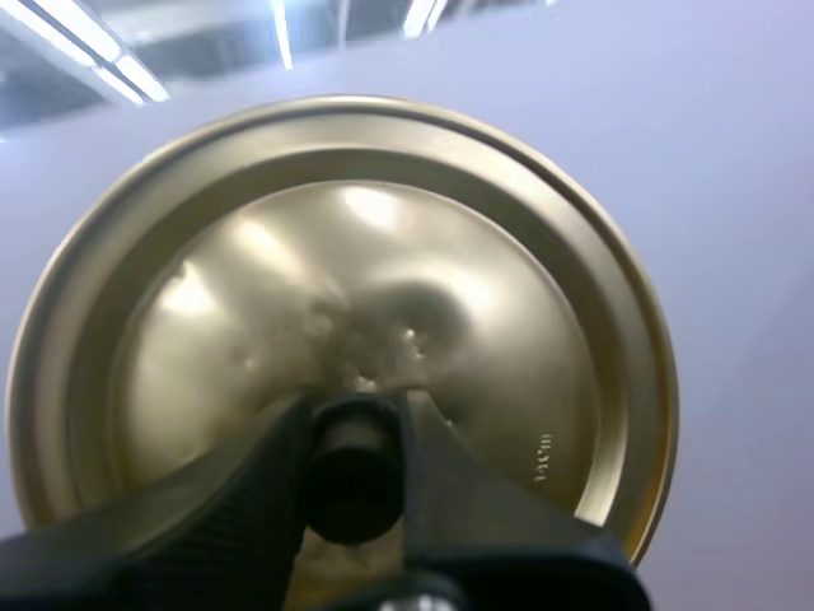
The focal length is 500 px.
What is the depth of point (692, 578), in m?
0.526
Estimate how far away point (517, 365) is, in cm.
14.2
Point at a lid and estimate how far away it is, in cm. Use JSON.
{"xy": [335, 245], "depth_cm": 14.0}
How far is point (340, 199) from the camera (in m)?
0.140
